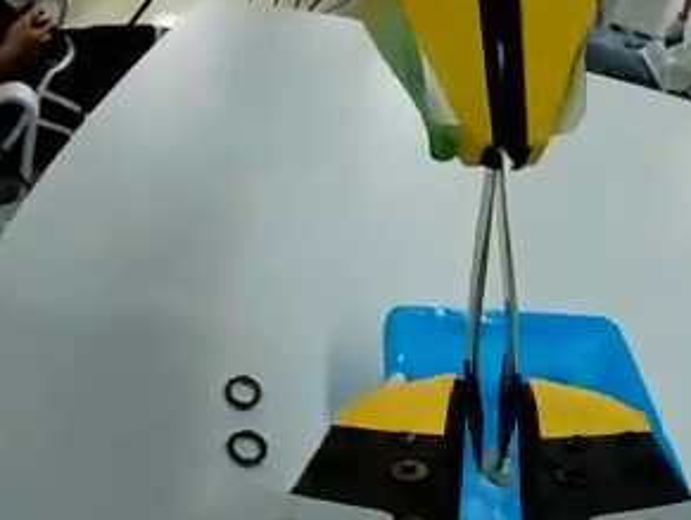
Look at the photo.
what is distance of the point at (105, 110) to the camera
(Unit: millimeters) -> 392
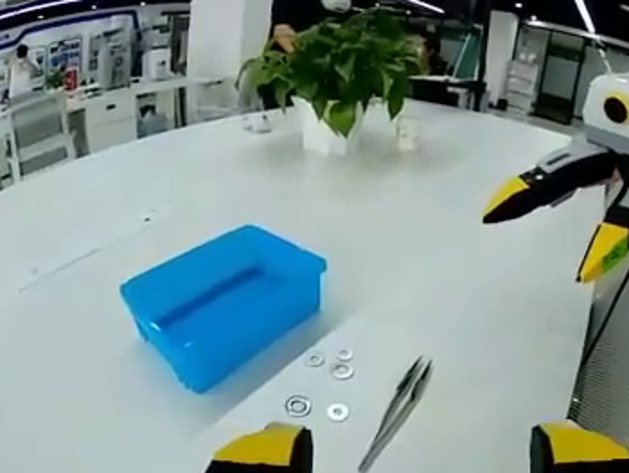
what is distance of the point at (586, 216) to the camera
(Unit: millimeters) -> 587
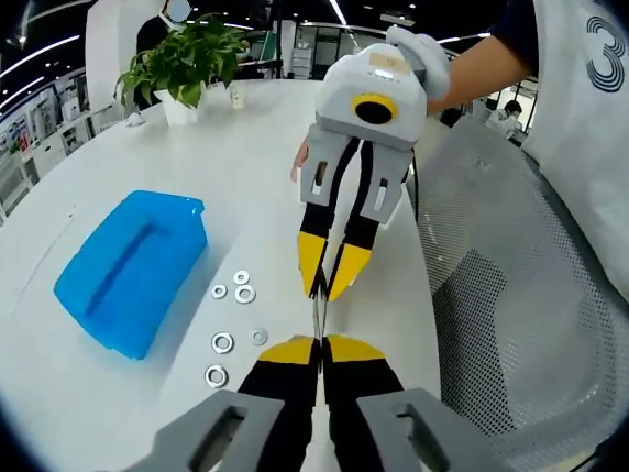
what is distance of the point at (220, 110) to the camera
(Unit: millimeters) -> 678
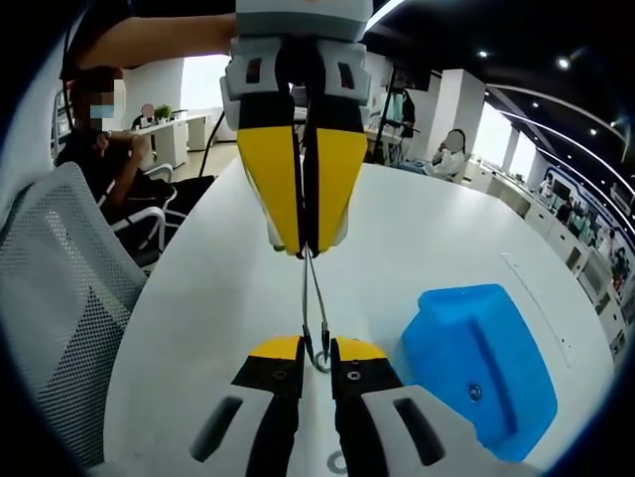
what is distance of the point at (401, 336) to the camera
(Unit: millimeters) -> 164
